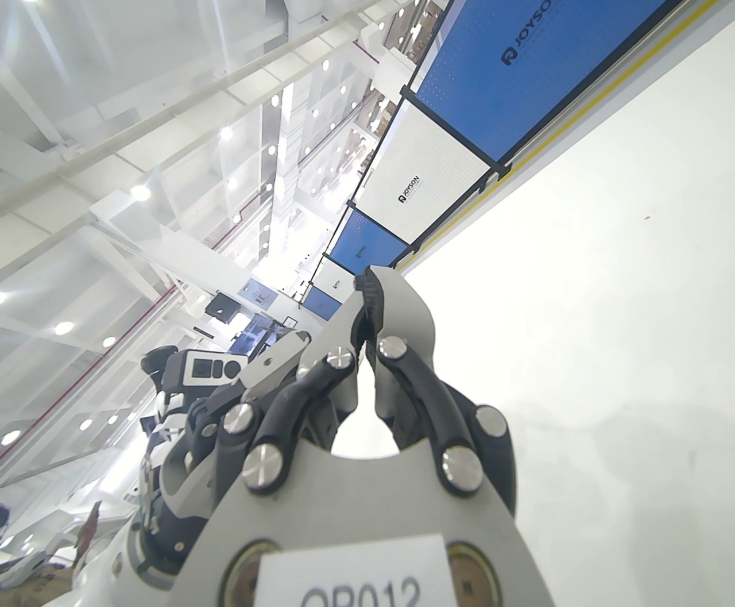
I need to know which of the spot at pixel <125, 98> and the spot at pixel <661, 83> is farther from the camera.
the spot at pixel <125, 98>
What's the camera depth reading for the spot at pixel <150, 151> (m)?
4.64m
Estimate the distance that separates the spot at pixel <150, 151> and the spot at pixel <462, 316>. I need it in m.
6.52m
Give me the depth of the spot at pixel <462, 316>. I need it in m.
0.37m
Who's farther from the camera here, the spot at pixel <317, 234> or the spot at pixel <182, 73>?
the spot at pixel <317, 234>
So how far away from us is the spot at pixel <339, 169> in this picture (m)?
8.00m
